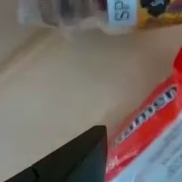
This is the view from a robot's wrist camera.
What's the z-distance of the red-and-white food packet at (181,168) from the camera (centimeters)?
13.1cm
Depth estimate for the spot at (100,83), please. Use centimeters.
14.7cm
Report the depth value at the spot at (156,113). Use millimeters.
129mm
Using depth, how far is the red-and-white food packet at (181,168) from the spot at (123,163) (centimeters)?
2.5cm
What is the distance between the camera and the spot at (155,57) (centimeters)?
14.4cm
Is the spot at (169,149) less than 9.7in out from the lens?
Yes
